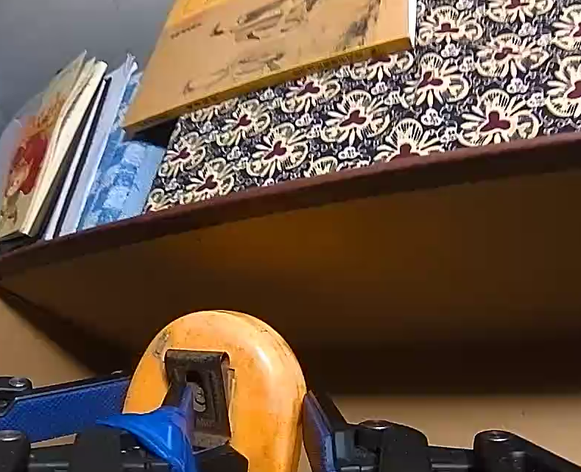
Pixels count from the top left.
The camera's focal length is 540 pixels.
depth reading for the spot at (367, 54) (inches):
12.9
the spot at (182, 453) to the spot at (41, 286) straight line (inches):
6.1
closer to viewer the spot at (369, 26) vs the spot at (41, 286):
spot at (41, 286)
